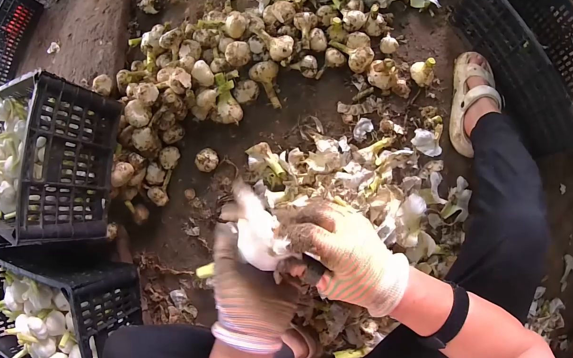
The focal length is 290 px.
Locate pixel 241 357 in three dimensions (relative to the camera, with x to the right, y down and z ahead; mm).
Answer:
(-42, 170, 237)

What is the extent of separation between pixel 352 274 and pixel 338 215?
52mm

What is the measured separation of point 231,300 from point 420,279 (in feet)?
0.608

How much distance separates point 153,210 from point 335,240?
1.908 feet

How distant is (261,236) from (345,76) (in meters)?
0.493

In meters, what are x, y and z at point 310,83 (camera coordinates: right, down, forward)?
(0.055, -0.218, 0.640)

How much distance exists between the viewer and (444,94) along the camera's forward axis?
0.594 meters

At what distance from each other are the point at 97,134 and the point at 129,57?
1.099ft

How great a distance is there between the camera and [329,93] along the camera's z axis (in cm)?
62.9

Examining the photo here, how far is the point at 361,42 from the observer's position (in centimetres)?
58.1

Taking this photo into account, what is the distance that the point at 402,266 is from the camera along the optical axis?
259 mm

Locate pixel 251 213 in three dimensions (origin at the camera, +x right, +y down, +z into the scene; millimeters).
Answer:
(-29, 30, 245)

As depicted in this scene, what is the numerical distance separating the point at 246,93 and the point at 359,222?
0.464 m

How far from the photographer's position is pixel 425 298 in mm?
242

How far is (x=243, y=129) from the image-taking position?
66.1 centimetres

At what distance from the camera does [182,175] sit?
2.198ft

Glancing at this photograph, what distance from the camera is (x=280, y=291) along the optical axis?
10.85 inches

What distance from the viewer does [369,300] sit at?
24.4 cm
